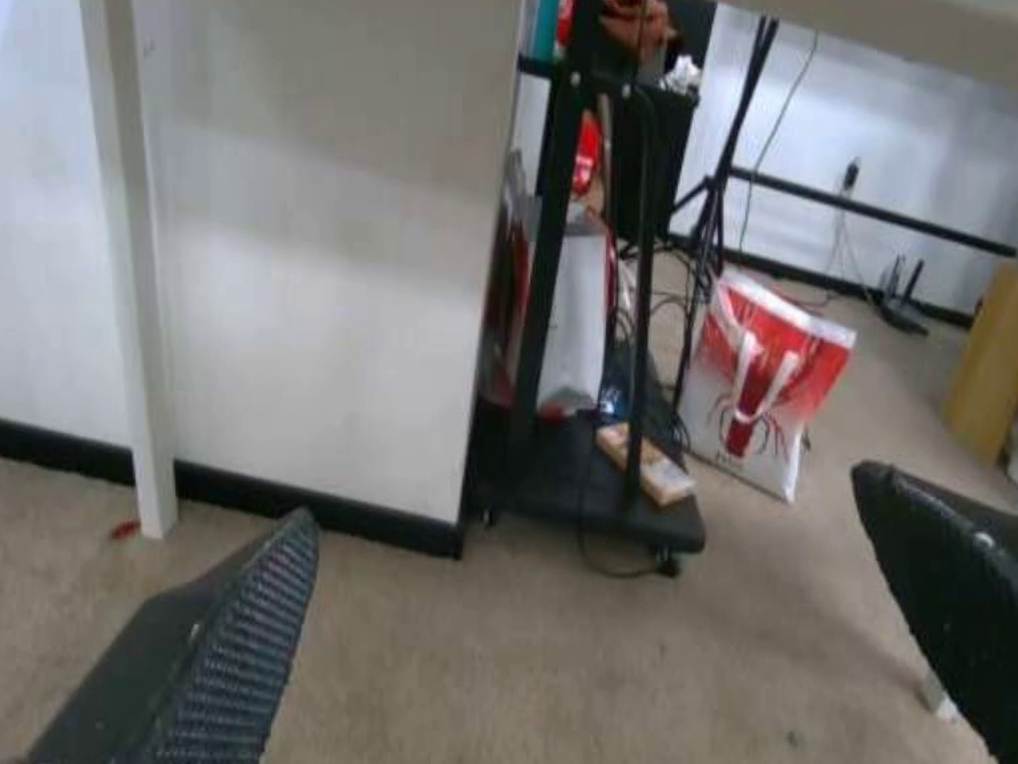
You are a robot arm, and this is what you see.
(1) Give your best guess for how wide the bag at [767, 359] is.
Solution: 0.26 metres
